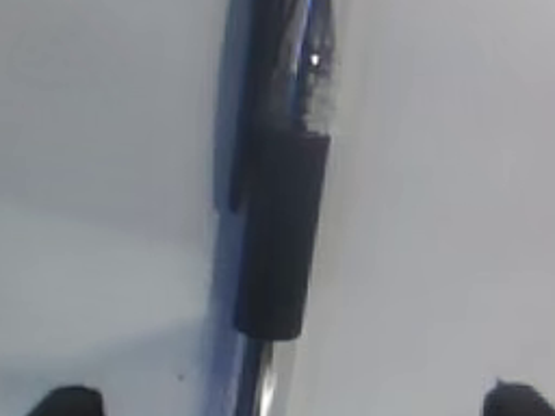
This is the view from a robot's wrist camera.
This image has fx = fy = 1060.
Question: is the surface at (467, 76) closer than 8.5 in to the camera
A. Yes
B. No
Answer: A. Yes

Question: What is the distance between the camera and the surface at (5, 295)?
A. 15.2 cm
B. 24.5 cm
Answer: A. 15.2 cm

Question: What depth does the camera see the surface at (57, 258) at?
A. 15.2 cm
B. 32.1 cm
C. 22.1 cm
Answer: A. 15.2 cm

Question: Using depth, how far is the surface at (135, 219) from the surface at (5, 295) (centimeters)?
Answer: 2.1 cm.

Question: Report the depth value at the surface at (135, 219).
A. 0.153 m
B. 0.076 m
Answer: A. 0.153 m

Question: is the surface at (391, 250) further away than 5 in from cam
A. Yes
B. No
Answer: A. Yes

